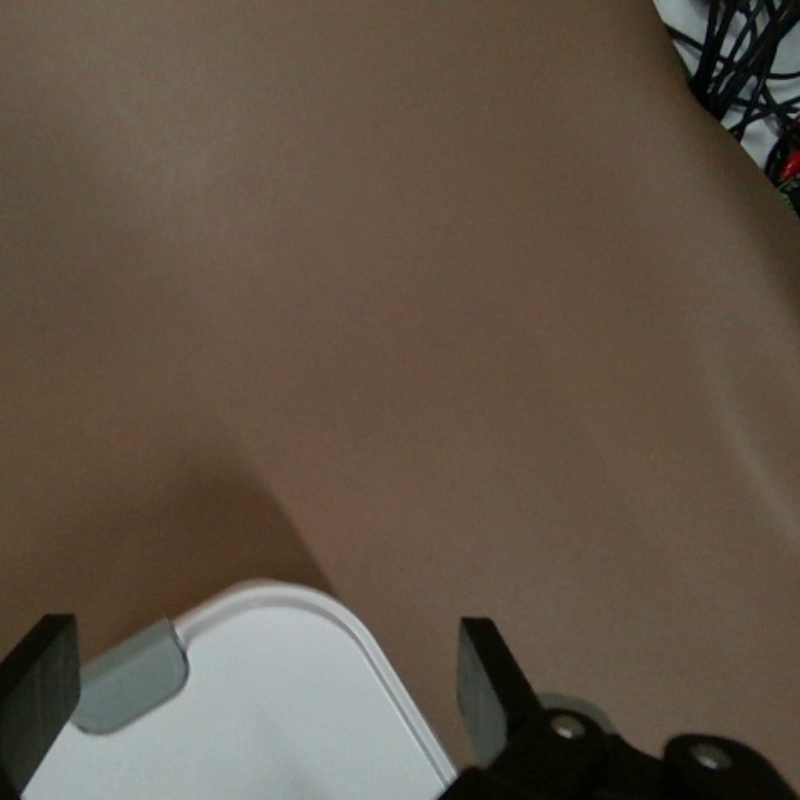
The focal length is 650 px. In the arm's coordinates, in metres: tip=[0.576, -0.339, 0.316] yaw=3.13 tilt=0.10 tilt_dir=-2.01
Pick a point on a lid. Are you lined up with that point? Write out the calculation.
Lid: at (290, 707)
Going straight down, the gripper lands at: (278, 492)
Offset right in the picture ≈ 0.006 m
Offset up in the picture ≈ -0.092 m
Picture right, in the arm's axes = (cos(yaw), sin(yaw)) = (cos(3.13), sin(3.13)) = (-1.000, 0.012)
Picture up, in the arm's axes = (-sin(yaw), cos(yaw)) = (-0.012, -1.000)
Move = offset right × picture right + offset up × picture up = 0.006 × (-1.000, 0.012) + (-0.092) × (-0.012, -1.000) = (-0.005, 0.092) m
Target = tip + move = (0.576, -0.339) + (-0.005, 0.092) = (0.571, -0.247) m
Distance to move = √((-0.005)² + 0.092²) = 0.092 m
Lined up (within 0.02 m)? 0.092 ≥ 0.02, so no
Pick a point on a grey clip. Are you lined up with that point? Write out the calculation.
Grey clip: at (142, 674)
Going straight down, the gripper lands at: (278, 492)
Offset right in the picture ≈ -0.068 m
Offset up in the picture ≈ -0.070 m
Picture right, in the arm's axes = (cos(yaw), sin(yaw)) = (cos(3.13), sin(3.13)) = (-1.000, 0.012)
Picture up, in the arm's axes = (-sin(yaw), cos(yaw)) = (-0.012, -1.000)
Move = offset right × picture right + offset up × picture up = -0.068 × (-1.000, 0.012) + (-0.070) × (-0.012, -1.000) = (0.069, 0.069) m
Target = tip + move = (0.576, -0.339) + (0.069, 0.069) = (0.645, -0.270) m
Distance to move = √(0.069² + 0.069²) = 0.098 m
Lined up (within 0.02 m)? 0.098 ≥ 0.02, so no
